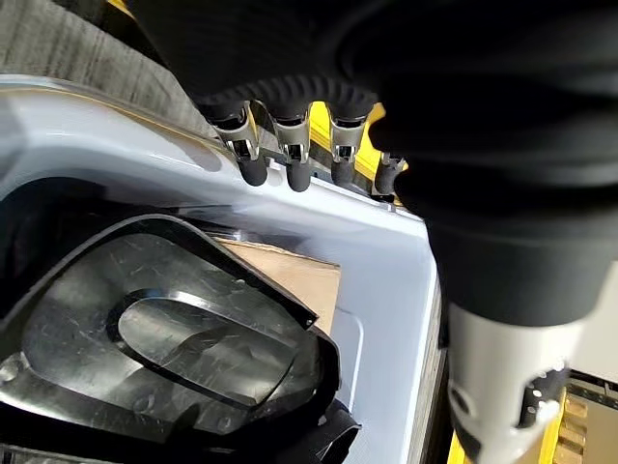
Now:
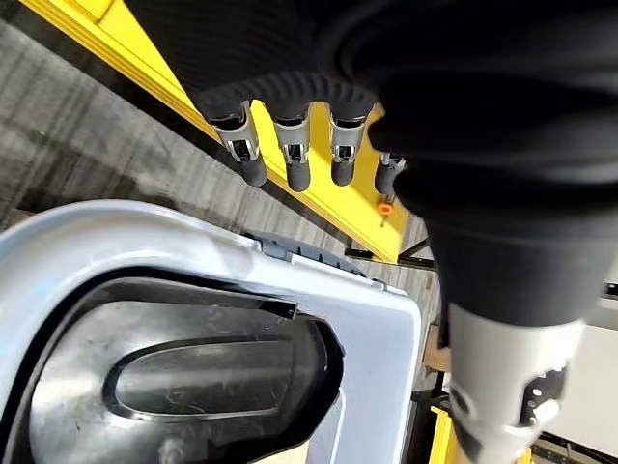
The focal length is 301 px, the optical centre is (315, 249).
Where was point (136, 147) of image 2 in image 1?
[135, 90]
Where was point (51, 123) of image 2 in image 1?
[45, 69]
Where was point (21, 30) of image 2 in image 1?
out of view
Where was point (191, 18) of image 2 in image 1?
on the gripper
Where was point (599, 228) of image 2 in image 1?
on the gripper
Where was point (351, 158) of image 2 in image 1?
on the gripper
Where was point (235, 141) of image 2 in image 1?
on the gripper
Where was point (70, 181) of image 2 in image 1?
hidden
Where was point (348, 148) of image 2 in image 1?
on the gripper
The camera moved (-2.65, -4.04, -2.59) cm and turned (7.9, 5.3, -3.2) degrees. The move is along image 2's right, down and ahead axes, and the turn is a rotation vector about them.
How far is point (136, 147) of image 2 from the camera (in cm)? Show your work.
In image 1: (135, 90)
Lens distortion: small
Corrected for the turn = (135, 90) rotated by (-7.9, -5.3, 3.2) degrees = (116, 122)
Parallax in y = 122 - 147 = -25 px
Pixels from centre = 122 - 249 = -127 px
Depth = (focal length * move down - pixels from centre * move ahead) / parallax = (301 * (-4.04) - (-127) * (-2.59)) / (-25) = (-1216.04 - 328.93) / (-25) = -1544.97 / (-25) = 61.8 cm
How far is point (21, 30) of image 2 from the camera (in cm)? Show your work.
In image 1: out of view, so can't triangulate
Estimated depth ≈ 48.3 cm
